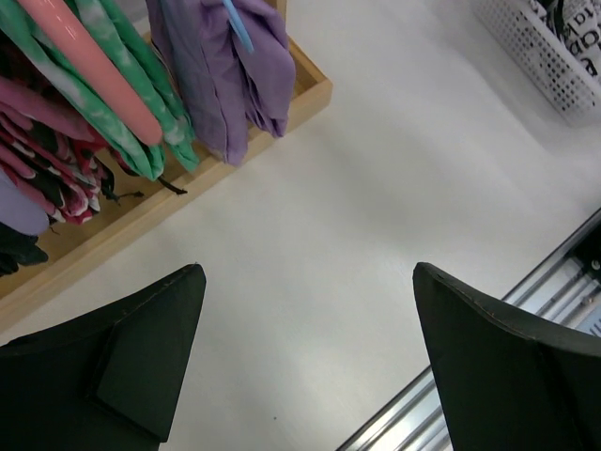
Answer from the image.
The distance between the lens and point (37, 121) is 0.25 meters.
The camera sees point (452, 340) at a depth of 0.11 meters.
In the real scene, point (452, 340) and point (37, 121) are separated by 0.28 meters, point to point.
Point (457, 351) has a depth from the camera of 0.10 meters.
